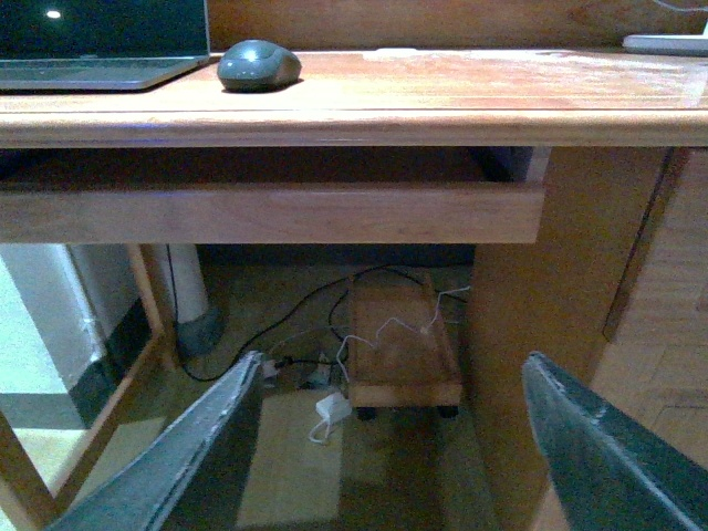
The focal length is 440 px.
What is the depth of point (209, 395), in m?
0.082
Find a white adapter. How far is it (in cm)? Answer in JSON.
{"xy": [330, 408], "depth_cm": 99.6}
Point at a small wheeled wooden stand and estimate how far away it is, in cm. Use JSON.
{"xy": [404, 344], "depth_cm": 109.3}
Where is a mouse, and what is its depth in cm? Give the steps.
Pixel: (260, 65)
Edges: (217, 66), (301, 66)
Span in pixels = 301 - 217 = 84 px
Actual span ≈ 7.8 cm
Depth = focal length * actual span / span in pixels = 440 * 7.8 / 84 = 40.9 cm
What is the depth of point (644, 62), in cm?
55.2
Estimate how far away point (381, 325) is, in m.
1.158
